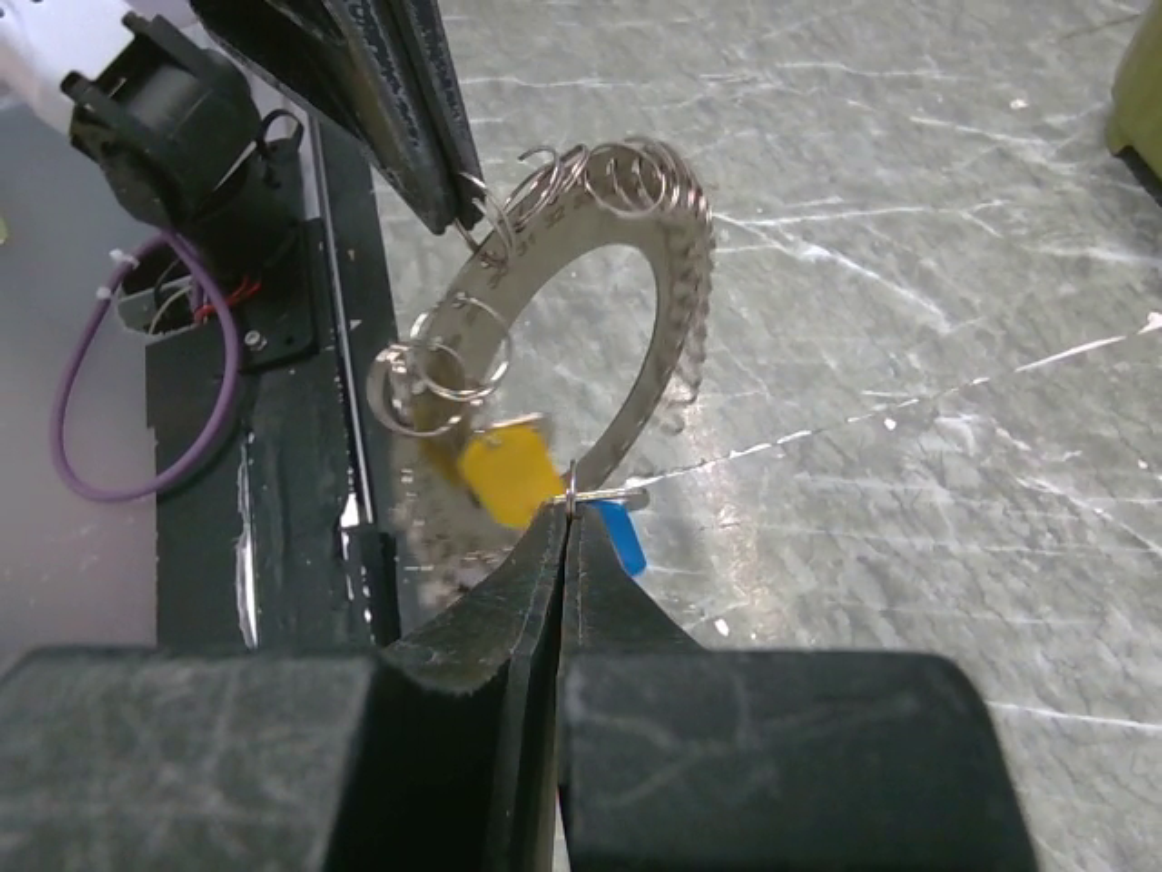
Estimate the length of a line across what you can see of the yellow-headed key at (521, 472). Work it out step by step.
Actual span: about 2.2 cm
Edges: (469, 489), (552, 463)
Apparent span = sqrt((552 - 469)^2 + (489 - 463)^2) = 87 px
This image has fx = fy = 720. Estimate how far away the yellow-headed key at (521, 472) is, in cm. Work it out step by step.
Depth = focal length * actual span / apparent span = 720 * 2.2 / 87 = 18.2 cm
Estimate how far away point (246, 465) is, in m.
0.420
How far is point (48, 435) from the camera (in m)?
0.448
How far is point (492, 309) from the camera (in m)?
0.170
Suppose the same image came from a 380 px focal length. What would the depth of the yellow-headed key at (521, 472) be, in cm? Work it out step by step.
Depth = focal length * actual span / apparent span = 380 * 2.2 / 87 = 9.6 cm
